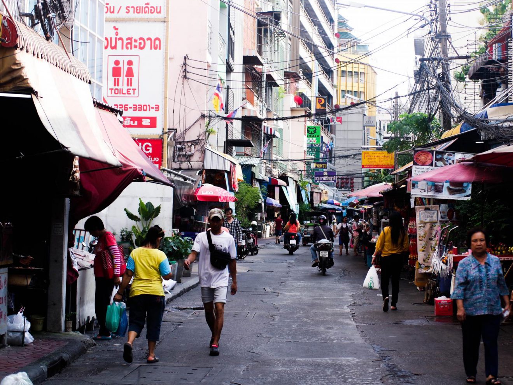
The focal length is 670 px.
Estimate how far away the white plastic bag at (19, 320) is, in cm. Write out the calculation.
Edge pixels: (7, 322), (30, 322)
Actual size: about 28.0 cm
Size in the image = 30 - 7 = 23 px
Depth = focal length * actual size / size in the image = 670 * 28.0 / 23 = 815.7 cm
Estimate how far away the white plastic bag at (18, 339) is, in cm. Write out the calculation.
Edge pixels: (6, 338), (34, 338)
Actual size: about 33.4 cm
Size in the image = 34 - 6 = 28 px
Depth = focal length * actual size / size in the image = 670 * 33.4 / 28 = 799.2 cm
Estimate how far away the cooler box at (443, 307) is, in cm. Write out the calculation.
Edge pixels: (434, 307), (453, 307)
Actual size: about 32.9 cm
Size in the image = 453 - 434 = 19 px
Depth = focal length * actual size / size in the image = 670 * 32.9 / 19 = 1160.2 cm
